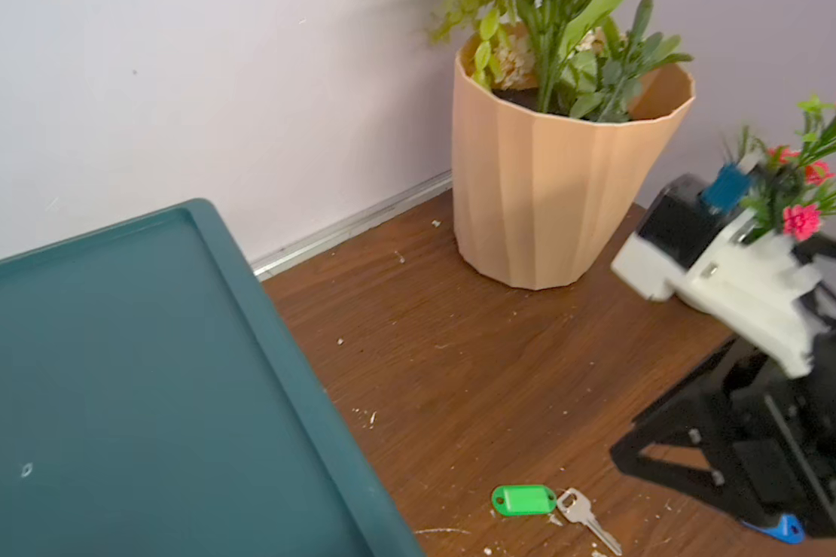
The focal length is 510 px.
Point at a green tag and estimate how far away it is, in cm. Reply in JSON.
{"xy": [517, 499], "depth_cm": 38.3}
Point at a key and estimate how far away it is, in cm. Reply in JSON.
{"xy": [577, 508], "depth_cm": 38.1}
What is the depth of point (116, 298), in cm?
19.7
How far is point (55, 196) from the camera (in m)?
0.378
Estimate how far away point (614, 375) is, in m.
0.459
